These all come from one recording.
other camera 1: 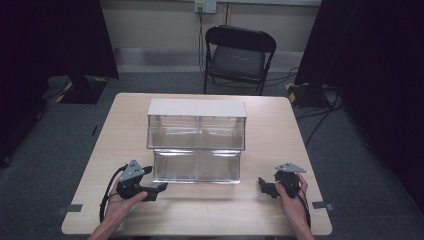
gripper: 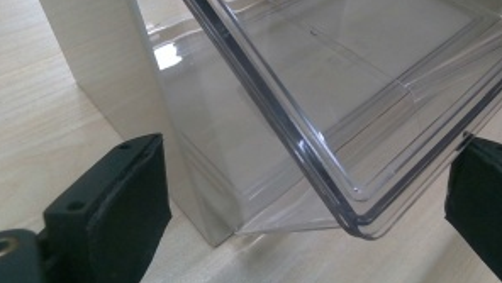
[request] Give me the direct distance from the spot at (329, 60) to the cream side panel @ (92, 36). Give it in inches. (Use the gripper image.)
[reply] 5.5 in
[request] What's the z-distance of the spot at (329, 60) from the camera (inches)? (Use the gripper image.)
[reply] 8.7 in
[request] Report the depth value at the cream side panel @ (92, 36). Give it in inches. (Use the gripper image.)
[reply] 5.1 in
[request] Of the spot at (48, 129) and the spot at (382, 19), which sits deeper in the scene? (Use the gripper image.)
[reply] The spot at (382, 19)
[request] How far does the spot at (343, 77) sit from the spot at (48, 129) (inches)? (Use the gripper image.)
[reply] 6.3 in
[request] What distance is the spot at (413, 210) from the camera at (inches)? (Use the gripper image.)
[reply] 6.3 in
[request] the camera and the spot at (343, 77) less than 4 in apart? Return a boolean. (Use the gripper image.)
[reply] False
